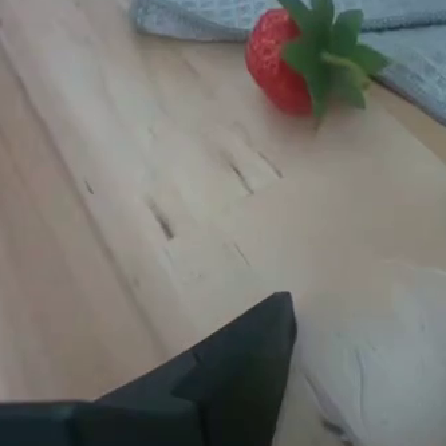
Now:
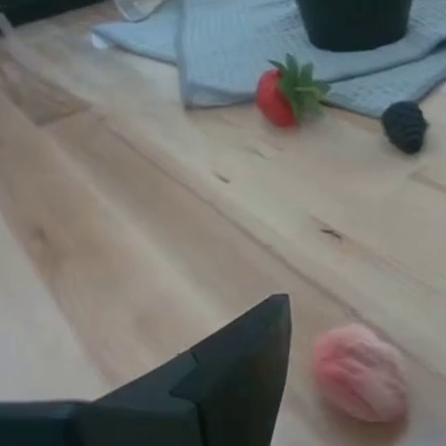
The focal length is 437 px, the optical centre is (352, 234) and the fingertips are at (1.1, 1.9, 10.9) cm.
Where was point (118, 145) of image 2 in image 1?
[6, 91]
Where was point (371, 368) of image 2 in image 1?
out of view
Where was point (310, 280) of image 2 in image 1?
out of view
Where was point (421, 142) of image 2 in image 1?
out of view
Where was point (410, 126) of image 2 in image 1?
out of view
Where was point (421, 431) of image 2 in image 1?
out of view
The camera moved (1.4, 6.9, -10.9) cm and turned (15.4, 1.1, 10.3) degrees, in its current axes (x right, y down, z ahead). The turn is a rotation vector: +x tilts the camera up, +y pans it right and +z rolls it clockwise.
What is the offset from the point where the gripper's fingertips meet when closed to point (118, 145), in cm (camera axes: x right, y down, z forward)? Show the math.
Same point in image 1: (6, 91)
Lens distortion: small
Without the rotation = (6, 91) rotated by (-15.4, -1.1, -10.3) degrees = (-6, 274)
Parallax in y = 274 − 145 = 129 px
Pixels from centre = 274 − 234 = 40 px
Depth = (focal length × move down − pixels from centre × move ahead) ÷ parallax = (437 × 6.9 − 40 × (-10.9)) ÷ 129 = (3015.3 − (-436)) ÷ 129 = 3451.3 ÷ 129 = 26.8 cm
Right of the camera = (x − centre x) × depth ÷ focal length = (118 − 352) × 26.8 ÷ 437 = -14.4 cm
Down from the camera = (y − centre y) × depth ÷ focal length = (145 − 234) × 26.8 ÷ 437 = -5.5 cm
Offset = (right, down, depth) − fingertips = (-14.4, -5.5, 26.8) − (1.1, 1.9, 10.9) = (-15.5, -7.4, 15.9) cm
Would the fingertips close on that exact spot? no
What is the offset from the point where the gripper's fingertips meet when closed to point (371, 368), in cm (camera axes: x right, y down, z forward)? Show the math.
Same point in image 1: out of view, so can't triangulate
Depth ≈ 13.4 cm
Right of the camera = (x − centre x) × depth ÷ focal length = (371 − 352) × 13.4 ÷ 437 = 0.6 cm
Down from the camera = (y − centre y) × depth ÷ focal length = (368 − 234) × 13.4 ÷ 437 = 4.1 cm
Offset = (right, down, depth) − fingertips = (0.6, 4.1, 13.4) − (1.1, 1.9, 10.9) = (-0.5, 2.2, 2.5) cm
Would the fingertips close on that exact spot? no
